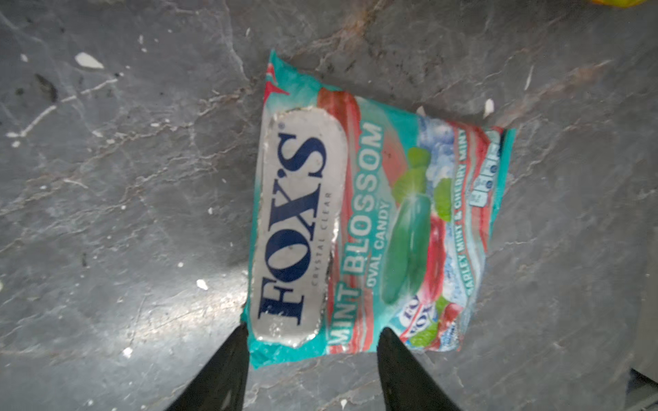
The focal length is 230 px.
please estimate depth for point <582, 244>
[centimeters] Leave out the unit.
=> 18.5
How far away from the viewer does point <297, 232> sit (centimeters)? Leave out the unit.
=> 9.5
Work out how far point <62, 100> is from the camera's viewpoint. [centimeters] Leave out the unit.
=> 9.6
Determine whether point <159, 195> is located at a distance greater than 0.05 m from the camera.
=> yes
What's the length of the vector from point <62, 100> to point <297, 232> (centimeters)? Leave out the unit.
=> 11.1
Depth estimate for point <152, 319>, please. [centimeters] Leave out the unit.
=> 12.1
